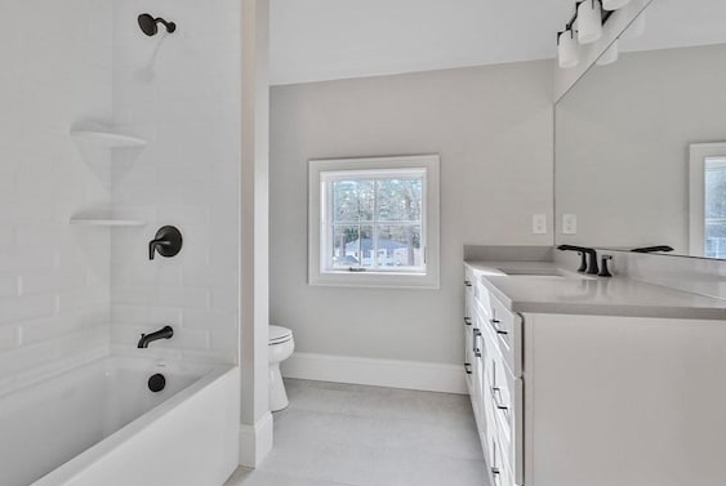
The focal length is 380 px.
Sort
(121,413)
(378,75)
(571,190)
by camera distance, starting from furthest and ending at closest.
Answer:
(378,75) → (571,190) → (121,413)

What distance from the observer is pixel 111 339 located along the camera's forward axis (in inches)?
73.4

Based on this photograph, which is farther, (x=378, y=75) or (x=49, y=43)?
(x=378, y=75)

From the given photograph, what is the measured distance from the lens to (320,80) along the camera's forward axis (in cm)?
288

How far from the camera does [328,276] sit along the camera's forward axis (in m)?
2.90

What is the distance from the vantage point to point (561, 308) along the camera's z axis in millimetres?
1029

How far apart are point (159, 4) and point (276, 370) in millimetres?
2089

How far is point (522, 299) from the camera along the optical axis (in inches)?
42.0

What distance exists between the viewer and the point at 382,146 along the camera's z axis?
280cm

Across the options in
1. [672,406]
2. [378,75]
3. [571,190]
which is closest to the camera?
[672,406]

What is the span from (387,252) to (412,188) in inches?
19.7

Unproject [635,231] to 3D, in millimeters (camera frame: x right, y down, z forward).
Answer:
(1127, -50, 1638)

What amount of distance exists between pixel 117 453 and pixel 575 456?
1226 millimetres

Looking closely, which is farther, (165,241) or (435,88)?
(435,88)

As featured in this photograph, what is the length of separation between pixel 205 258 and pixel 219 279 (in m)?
0.12

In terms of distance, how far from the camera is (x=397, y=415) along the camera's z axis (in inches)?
91.8

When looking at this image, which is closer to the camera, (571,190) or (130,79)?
(130,79)

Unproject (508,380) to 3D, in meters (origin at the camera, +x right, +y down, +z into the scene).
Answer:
(0.42, 0.40, 1.15)

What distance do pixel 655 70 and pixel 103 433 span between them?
270 centimetres

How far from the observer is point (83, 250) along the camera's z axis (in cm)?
172

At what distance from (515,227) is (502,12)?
1.32 m

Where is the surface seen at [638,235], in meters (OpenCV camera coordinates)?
(1.12, -0.03, 1.61)

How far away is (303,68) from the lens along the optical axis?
278 centimetres
